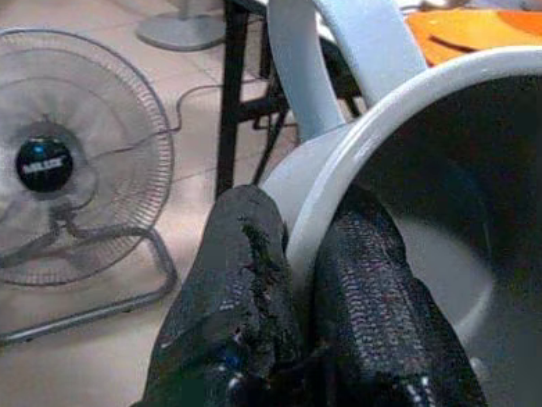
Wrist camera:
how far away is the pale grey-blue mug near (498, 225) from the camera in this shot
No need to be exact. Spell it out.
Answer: One hundred forty millimetres.
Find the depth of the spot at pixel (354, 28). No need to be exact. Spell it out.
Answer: Ninety-one millimetres.
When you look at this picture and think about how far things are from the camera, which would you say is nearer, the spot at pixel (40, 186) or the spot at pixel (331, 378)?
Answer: The spot at pixel (331, 378).
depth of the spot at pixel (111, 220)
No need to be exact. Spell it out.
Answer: Nine hundred fifty-nine millimetres.
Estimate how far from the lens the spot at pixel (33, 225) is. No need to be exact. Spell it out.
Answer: Nine hundred one millimetres.
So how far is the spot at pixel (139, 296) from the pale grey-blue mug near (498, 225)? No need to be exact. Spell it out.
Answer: Nine hundred ninety-seven millimetres.
